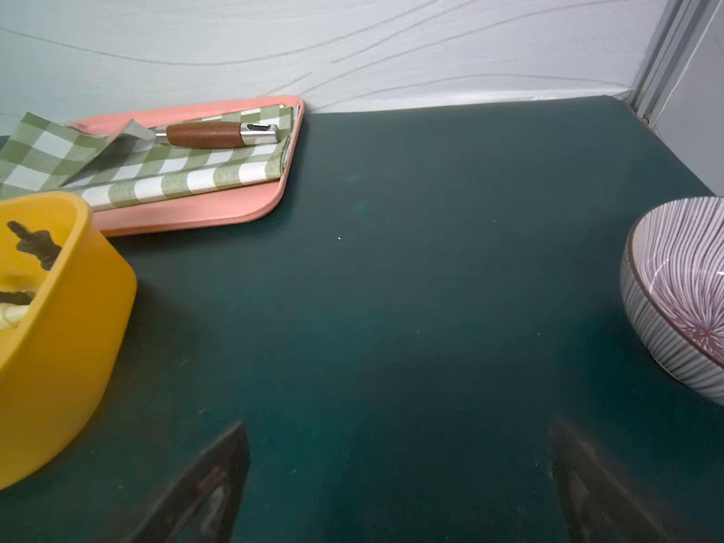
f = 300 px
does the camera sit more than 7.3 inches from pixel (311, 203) yes
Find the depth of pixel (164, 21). approx. 38 centimeters
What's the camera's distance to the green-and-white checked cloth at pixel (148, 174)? approx. 34 centimeters
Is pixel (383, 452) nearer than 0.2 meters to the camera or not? yes
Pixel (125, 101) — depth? approx. 45 centimeters
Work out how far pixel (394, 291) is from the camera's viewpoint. approx. 23 centimeters
